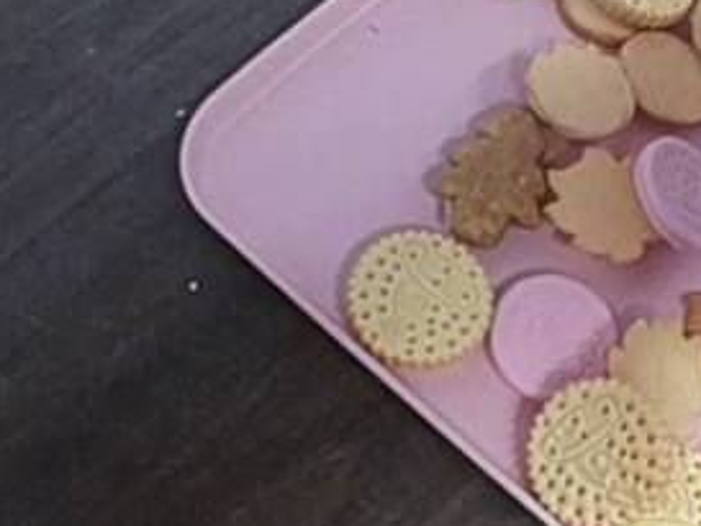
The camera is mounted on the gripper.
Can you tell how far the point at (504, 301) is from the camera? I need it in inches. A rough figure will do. The depth is 11 in.
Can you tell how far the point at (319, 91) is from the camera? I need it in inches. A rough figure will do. The depth is 13 in.
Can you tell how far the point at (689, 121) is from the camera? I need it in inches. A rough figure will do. The depth is 12 in.
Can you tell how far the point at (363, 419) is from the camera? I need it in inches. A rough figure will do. The depth is 11 in.
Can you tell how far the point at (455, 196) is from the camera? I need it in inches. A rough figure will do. The depth is 12 in.
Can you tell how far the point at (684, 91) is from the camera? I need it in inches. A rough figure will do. The depth is 12 in.
